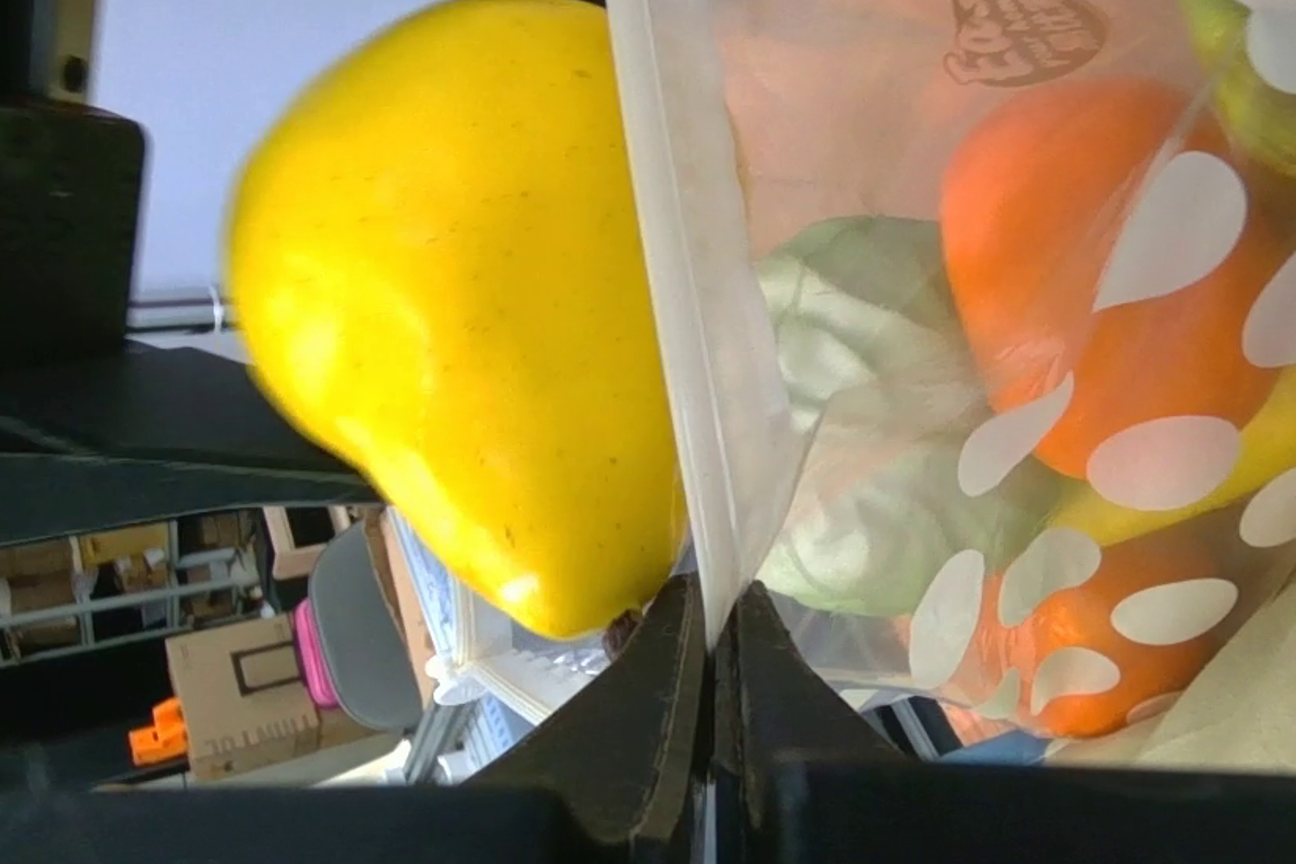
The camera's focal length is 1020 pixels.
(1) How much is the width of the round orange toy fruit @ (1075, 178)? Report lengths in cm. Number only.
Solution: 5.3
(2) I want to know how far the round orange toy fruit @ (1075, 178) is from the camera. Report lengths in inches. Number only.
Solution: 6.9
